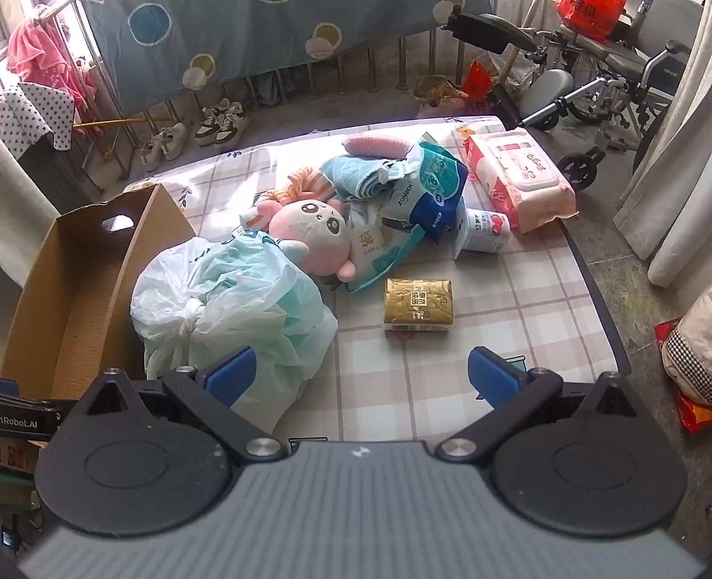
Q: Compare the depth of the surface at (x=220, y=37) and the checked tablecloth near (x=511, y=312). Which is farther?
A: the surface at (x=220, y=37)
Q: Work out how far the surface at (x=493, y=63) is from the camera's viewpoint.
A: 125.2 cm or so.
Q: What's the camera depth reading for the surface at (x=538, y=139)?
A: Close to 122.8 cm.
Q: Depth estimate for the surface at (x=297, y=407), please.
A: I'd say 33.0 cm.
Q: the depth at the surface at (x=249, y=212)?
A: I'd say 40.6 cm.
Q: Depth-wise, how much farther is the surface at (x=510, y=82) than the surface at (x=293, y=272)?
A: Approximately 99.4 cm.
